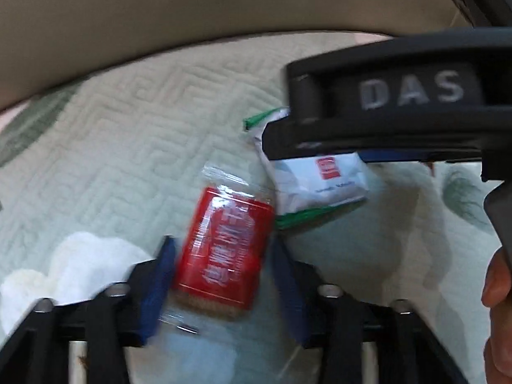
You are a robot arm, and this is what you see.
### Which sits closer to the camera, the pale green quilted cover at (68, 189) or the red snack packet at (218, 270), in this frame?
The red snack packet.

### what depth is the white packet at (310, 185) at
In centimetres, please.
12.4 cm.

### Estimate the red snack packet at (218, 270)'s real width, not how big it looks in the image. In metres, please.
0.035 m.

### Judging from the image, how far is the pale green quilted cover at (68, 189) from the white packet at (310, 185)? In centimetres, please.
13.6 cm.

